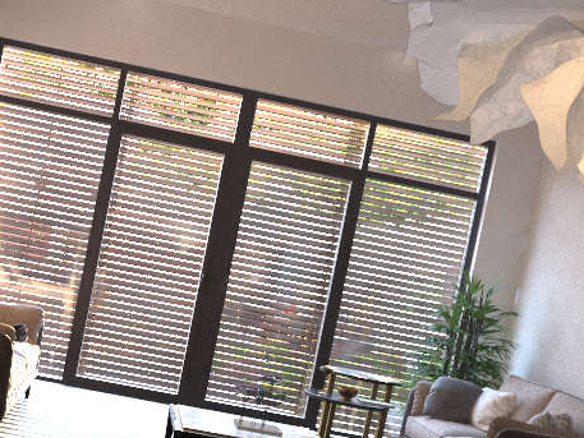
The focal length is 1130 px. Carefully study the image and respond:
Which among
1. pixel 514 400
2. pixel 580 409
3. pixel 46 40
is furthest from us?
pixel 46 40

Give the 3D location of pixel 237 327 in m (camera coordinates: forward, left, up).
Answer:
(10.24, 0.50, -0.99)

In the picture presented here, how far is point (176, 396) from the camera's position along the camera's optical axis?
10.1 meters

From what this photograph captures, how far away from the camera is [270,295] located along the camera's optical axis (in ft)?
33.7

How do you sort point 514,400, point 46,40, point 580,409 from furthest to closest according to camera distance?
point 46,40
point 514,400
point 580,409

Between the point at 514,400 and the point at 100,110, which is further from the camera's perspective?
the point at 100,110

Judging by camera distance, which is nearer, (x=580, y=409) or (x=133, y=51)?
(x=580, y=409)

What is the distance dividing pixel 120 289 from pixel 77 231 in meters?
0.64

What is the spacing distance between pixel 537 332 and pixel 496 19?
822 centimetres

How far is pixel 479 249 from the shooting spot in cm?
1038

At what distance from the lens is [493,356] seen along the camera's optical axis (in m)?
10.4

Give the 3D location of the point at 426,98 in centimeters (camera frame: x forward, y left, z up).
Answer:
(1035, -119, 106)

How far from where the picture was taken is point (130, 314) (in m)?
10.1

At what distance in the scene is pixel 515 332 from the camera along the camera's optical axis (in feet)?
33.5

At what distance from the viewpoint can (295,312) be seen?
10.3 metres

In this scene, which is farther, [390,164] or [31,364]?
[390,164]

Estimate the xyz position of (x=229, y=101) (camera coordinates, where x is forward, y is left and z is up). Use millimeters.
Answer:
(10283, 568, 1051)

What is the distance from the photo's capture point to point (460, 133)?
34.3ft

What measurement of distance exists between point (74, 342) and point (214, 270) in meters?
1.41

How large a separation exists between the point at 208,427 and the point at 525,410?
2.54 m

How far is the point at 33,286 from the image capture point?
10000mm

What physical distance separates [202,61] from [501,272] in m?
3.29

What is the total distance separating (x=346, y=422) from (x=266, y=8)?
3.79m
